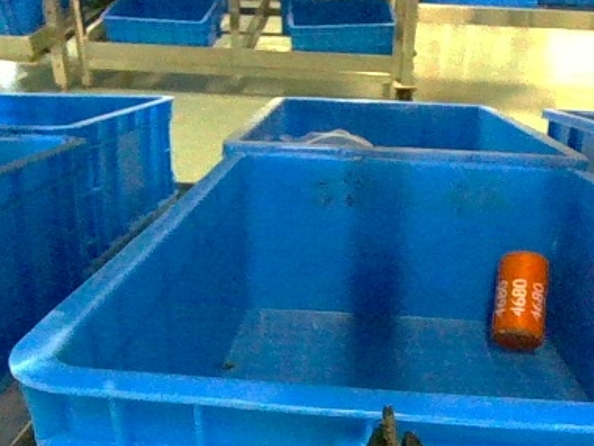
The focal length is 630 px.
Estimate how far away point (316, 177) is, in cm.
57.6
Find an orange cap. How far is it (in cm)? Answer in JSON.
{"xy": [521, 299], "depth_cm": 55.4}
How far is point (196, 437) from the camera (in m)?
0.196
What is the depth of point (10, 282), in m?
0.491
